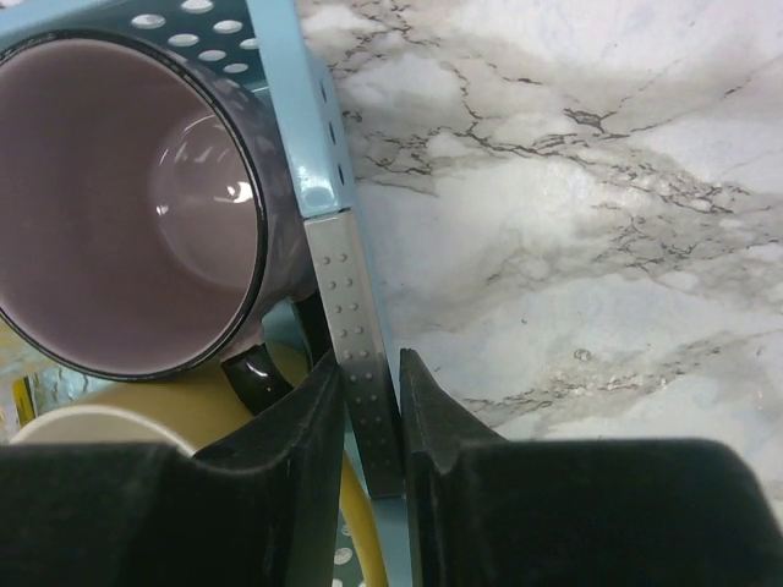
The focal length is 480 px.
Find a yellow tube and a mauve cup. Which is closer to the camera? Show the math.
Yellow tube: pixel (355, 502), depth ≈ 14.0 cm
Mauve cup: pixel (153, 241), depth ≈ 18.6 cm
Compare the depths: 14.0 < 18.6
Closer to the camera: yellow tube
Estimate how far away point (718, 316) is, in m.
0.185
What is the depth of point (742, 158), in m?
0.170
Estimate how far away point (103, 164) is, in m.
0.165
